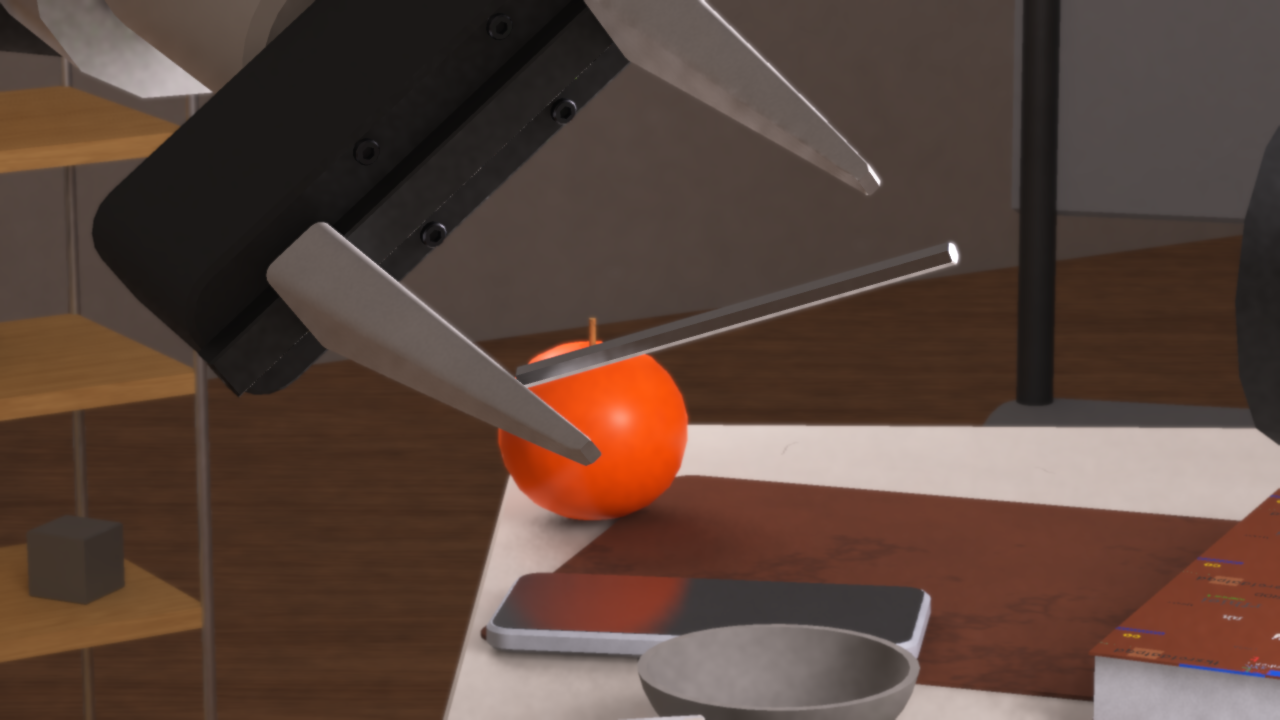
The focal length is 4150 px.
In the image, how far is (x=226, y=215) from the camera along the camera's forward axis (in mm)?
764

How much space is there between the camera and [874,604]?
1404 mm

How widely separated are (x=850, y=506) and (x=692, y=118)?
3897mm

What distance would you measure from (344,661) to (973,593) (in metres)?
2.614

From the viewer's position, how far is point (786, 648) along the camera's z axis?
131.9 cm

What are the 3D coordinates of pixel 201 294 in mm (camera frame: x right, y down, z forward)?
(-80, -12, 756)

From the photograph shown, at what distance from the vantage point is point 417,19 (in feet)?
2.540

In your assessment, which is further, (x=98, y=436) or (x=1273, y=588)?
(x=98, y=436)

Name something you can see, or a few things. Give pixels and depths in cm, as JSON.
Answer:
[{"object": "phone", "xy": [687, 609], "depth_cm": 139.9}]

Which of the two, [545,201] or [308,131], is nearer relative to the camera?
[308,131]

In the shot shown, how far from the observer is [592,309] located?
5.413 metres

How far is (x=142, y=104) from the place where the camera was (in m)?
5.020

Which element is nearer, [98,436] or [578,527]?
[578,527]

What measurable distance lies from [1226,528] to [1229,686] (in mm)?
247

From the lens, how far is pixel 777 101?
720 millimetres

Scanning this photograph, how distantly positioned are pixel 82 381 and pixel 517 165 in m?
2.147

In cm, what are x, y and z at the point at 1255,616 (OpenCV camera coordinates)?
(19.8, 8.2, 133.3)

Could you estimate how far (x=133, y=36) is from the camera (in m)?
0.871
